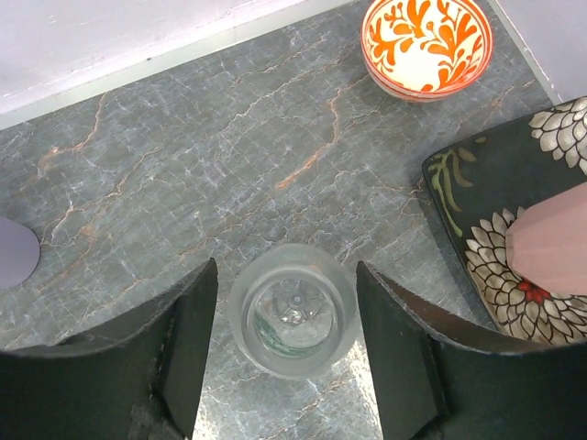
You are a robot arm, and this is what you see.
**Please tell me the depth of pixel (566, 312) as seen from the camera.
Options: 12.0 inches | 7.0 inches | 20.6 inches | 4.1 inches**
12.0 inches

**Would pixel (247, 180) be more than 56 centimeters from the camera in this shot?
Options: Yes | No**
No

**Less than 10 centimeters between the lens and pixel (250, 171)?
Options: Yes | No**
No

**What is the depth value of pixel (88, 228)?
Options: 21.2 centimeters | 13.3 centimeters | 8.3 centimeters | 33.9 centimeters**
33.9 centimeters

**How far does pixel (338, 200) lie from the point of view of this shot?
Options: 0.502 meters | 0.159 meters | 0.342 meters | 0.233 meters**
0.342 meters

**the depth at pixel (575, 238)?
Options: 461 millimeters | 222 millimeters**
222 millimeters

